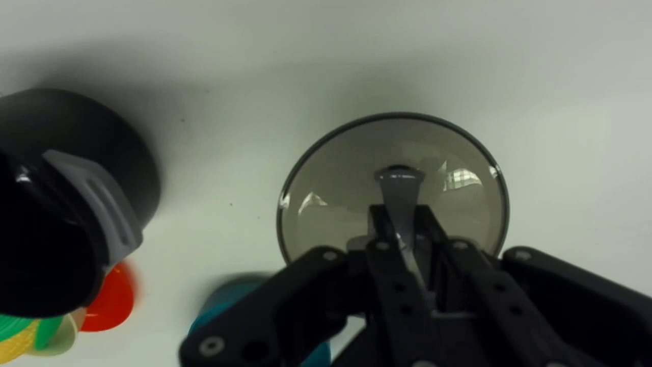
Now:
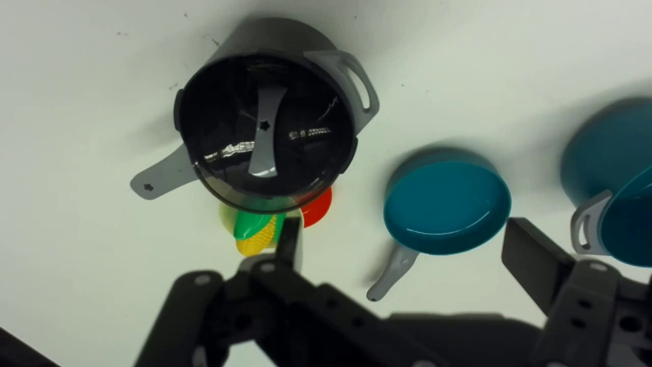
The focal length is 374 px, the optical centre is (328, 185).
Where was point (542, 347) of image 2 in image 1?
on the gripper
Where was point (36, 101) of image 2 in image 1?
out of view
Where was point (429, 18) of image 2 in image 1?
[265, 144]
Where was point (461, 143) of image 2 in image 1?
hidden
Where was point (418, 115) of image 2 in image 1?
[246, 239]
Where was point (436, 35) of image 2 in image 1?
[272, 164]
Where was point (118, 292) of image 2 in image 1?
out of view
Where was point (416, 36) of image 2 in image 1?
[250, 159]
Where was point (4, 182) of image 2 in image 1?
out of view
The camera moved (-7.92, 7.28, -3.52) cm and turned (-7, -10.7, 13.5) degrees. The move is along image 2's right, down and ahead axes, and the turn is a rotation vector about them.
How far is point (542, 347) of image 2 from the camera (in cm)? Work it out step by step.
In image 1: it moves with the camera, so can't triangulate
Depth: about 7.5 cm
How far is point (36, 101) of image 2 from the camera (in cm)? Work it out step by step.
In image 1: out of view, so can't triangulate
Depth: about 34.6 cm
